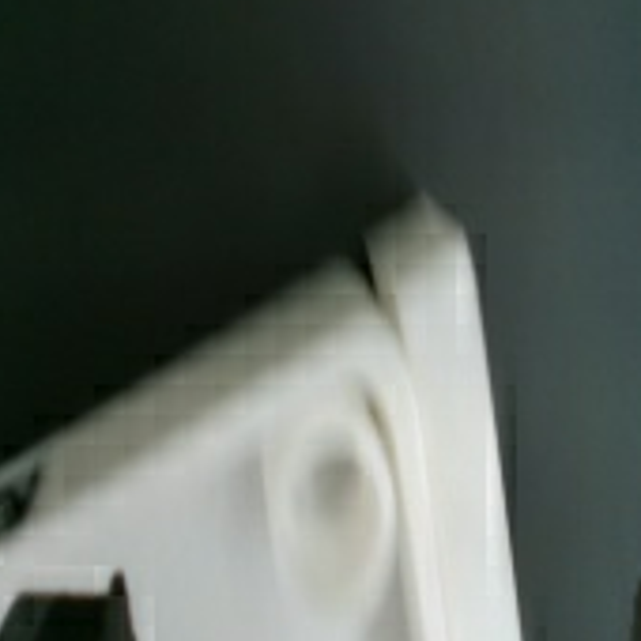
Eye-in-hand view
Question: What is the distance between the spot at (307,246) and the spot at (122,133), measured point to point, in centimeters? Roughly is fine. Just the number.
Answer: 5

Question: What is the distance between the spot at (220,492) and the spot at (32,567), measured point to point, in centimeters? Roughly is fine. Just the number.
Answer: 5

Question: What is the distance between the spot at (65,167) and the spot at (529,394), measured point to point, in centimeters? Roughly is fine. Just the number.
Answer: 15

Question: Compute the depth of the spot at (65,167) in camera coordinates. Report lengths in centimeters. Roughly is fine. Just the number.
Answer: 16

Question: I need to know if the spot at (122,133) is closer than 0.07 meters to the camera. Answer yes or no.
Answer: no

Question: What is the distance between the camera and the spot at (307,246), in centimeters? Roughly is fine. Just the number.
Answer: 17

